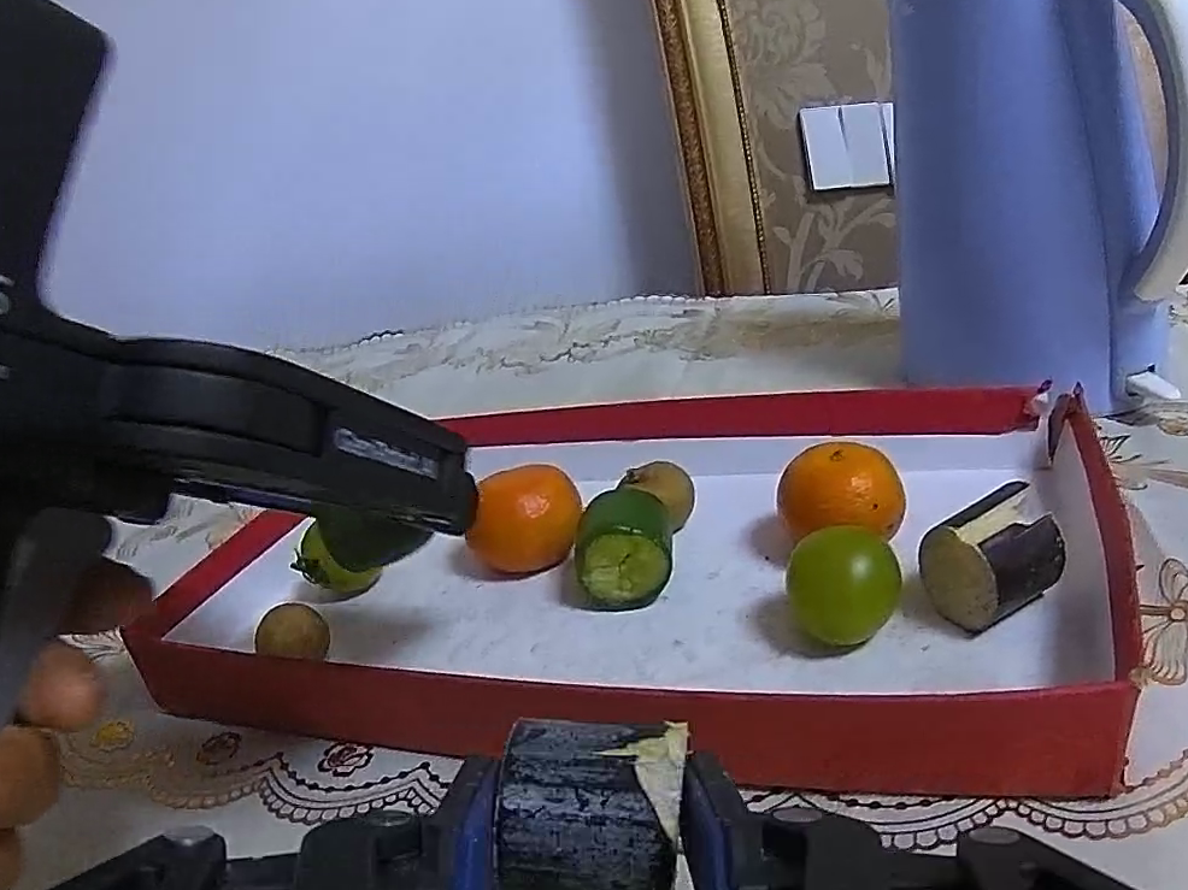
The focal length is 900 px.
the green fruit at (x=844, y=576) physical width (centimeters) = 3
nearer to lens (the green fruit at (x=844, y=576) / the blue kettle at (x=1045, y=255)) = green fruit
